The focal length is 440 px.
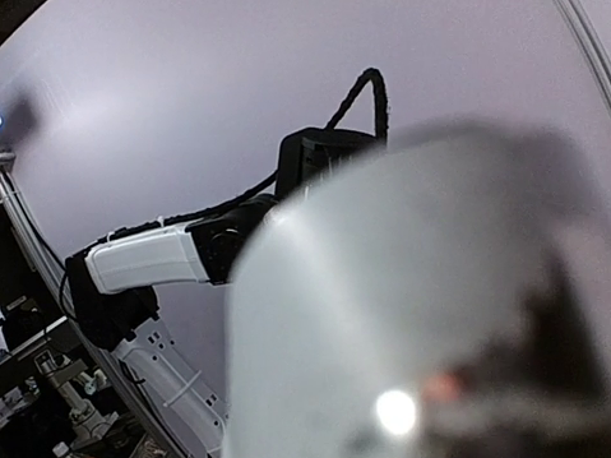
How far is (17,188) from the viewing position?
27.74 inches

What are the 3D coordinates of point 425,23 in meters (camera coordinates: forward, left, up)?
(0.618, -0.188, 0.324)

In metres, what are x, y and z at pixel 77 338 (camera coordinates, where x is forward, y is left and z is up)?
(0.837, 0.498, -0.234)

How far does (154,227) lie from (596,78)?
2.377 ft

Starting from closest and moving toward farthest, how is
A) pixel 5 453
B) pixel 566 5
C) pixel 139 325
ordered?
pixel 139 325
pixel 566 5
pixel 5 453

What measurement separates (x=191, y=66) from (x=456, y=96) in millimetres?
420

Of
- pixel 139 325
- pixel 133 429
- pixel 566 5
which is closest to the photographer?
pixel 139 325

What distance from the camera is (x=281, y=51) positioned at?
64.0 cm

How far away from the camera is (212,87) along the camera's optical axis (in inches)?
25.83

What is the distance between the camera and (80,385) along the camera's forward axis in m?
1.22

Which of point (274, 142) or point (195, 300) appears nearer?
point (274, 142)

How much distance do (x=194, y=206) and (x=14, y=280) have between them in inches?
18.84

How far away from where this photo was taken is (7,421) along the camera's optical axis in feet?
8.79

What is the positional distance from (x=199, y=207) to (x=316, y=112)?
24.0cm

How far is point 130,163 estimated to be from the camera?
2.248 ft

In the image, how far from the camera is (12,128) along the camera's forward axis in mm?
686

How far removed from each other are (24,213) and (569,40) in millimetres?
1025

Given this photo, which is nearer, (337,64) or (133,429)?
(337,64)

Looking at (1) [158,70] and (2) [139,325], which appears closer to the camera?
(2) [139,325]

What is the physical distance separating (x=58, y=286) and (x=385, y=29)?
0.72 meters

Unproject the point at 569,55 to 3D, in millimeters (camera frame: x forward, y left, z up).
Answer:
(608, -447, 299)

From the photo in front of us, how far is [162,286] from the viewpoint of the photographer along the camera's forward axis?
0.73 meters

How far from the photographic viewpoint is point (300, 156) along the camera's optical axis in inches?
12.22
